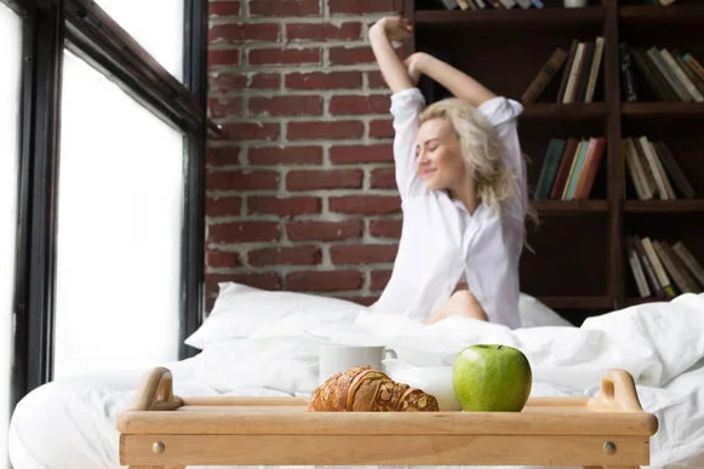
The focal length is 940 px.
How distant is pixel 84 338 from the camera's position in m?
2.09

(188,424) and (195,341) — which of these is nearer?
(188,424)

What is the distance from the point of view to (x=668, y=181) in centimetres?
308

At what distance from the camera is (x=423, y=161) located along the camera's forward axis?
2787 mm

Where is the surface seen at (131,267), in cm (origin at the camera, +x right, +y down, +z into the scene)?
(-58, 9, 245)

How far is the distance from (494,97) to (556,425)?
79.6 inches

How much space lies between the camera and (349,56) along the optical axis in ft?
10.4

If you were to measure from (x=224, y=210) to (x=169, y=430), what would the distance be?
217 cm

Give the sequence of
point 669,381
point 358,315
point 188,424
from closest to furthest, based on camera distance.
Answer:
point 188,424 → point 669,381 → point 358,315

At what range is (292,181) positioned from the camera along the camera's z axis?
3146 mm

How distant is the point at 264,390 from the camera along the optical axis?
61.7 inches

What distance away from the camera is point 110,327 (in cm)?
227

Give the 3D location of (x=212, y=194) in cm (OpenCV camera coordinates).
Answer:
(-47, -14, 316)

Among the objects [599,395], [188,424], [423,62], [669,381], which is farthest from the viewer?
[423,62]

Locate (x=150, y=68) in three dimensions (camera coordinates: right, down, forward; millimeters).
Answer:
(-544, -449, 2528)

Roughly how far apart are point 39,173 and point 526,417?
115 centimetres

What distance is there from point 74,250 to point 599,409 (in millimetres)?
1261

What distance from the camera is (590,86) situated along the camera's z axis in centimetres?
310

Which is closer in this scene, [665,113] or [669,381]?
[669,381]

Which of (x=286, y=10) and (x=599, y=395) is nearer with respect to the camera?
(x=599, y=395)

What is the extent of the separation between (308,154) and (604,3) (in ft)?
3.60

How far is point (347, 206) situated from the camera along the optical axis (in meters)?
3.12

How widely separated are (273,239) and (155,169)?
56 centimetres
